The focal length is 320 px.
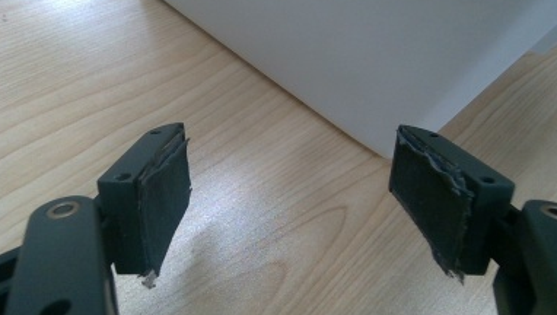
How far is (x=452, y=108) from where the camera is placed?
0.124 metres

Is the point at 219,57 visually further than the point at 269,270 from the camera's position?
Yes

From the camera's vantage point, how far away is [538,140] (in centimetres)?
19.1

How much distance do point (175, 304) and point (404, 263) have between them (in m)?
0.099

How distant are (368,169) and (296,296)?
0.072 metres

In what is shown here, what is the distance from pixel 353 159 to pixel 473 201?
0.300ft

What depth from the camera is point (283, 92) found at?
0.180m

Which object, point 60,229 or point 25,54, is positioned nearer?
point 60,229

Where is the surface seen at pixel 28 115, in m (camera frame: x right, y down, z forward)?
(-0.122, -0.020, 0.150)

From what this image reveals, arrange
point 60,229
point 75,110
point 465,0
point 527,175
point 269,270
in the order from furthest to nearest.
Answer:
1. point 527,175
2. point 75,110
3. point 269,270
4. point 465,0
5. point 60,229

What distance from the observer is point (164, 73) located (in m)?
0.175

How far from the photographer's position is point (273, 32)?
0.511ft

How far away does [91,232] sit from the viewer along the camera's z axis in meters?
0.064

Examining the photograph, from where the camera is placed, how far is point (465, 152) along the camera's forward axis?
0.087m

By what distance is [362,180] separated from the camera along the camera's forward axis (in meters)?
0.161

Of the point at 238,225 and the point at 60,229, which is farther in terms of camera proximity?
the point at 238,225

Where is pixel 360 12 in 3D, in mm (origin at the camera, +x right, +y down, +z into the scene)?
(31, -56, 121)

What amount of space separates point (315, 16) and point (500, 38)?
0.068 m

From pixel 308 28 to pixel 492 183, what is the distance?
99 mm

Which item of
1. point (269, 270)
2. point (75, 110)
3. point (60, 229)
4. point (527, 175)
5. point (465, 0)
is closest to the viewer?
point (60, 229)

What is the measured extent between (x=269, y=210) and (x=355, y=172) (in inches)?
1.93

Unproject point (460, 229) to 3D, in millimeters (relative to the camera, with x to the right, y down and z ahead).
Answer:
(44, 18, 79)

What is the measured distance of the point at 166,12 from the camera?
0.198m
